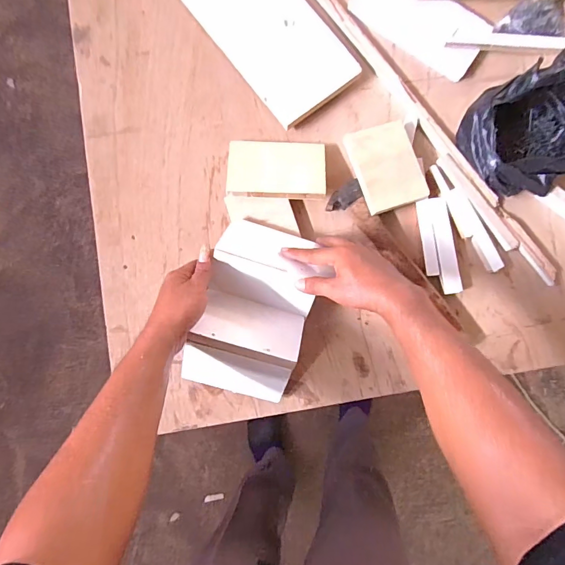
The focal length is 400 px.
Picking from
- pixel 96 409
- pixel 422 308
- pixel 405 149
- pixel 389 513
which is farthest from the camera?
pixel 389 513

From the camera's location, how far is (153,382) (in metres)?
0.43

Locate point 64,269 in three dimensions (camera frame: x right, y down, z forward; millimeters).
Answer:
(-705, -41, 1308)

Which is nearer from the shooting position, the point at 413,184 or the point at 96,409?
the point at 96,409

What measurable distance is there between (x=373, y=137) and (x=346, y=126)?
6.4cm

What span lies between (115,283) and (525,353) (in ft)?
2.07

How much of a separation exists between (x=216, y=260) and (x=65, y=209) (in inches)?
39.93

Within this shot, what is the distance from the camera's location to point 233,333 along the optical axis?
0.53 metres

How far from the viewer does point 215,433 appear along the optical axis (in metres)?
1.28

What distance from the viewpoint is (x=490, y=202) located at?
606 mm

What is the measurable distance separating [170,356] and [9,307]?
1.07 metres

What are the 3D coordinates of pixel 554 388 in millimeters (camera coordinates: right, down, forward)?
(887, 346, 1273)

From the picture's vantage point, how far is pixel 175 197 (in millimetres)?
616

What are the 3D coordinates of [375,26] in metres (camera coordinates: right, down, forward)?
(0.150, -0.411, 0.634)

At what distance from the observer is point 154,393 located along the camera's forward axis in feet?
1.42

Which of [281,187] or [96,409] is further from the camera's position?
[281,187]

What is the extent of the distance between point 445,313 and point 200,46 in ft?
1.86

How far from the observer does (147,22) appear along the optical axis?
63.8 centimetres

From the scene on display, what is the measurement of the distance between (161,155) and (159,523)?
3.642 ft

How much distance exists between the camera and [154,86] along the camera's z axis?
63.2 centimetres

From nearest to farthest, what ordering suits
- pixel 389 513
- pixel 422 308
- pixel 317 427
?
pixel 422 308 < pixel 389 513 < pixel 317 427

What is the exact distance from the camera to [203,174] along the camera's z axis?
0.62 m

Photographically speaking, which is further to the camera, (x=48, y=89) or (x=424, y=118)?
(x=48, y=89)
